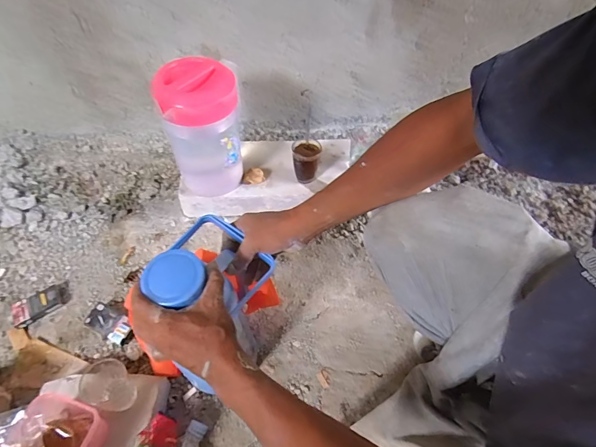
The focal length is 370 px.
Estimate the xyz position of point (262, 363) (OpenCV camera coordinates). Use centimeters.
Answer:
(-6.9, 27.3, 71.6)

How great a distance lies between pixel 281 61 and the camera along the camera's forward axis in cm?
91.4

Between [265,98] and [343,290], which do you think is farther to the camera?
[265,98]

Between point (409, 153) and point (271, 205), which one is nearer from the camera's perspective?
point (409, 153)

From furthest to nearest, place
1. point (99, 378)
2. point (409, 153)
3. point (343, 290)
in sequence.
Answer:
point (343, 290) > point (99, 378) > point (409, 153)

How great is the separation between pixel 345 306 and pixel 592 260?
1.860 feet

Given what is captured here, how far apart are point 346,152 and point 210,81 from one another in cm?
40.1

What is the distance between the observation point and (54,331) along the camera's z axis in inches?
29.81

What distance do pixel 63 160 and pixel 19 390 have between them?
59.9cm

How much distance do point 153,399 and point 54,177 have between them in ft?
2.315

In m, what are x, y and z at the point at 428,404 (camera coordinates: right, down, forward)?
(0.169, 0.234, 0.476)

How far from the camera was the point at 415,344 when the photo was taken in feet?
2.437

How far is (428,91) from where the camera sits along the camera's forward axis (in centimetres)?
100.6

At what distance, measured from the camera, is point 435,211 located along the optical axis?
46.8 centimetres

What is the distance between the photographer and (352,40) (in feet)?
2.922

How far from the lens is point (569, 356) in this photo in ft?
0.944

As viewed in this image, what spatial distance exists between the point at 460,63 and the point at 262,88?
0.521m

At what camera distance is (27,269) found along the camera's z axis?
33.72 inches

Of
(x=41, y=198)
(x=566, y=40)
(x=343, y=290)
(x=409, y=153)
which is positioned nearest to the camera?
(x=566, y=40)

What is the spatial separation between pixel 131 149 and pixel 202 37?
36.9 cm

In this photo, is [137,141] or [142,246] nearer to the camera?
[142,246]

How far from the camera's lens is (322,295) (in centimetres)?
80.1

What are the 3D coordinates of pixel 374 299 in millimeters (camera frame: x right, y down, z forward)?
(167, 167, 803)
